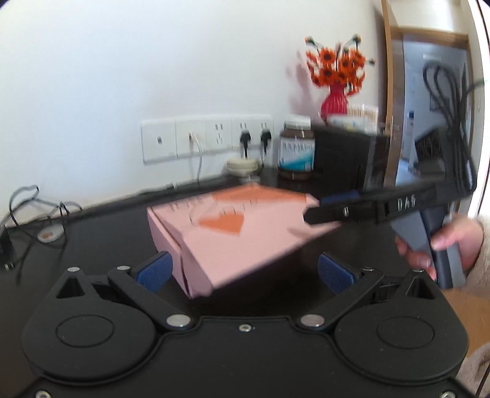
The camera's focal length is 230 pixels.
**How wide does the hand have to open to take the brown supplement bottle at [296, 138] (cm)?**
9 centimetres.

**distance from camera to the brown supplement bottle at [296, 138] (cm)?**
55 centimetres.

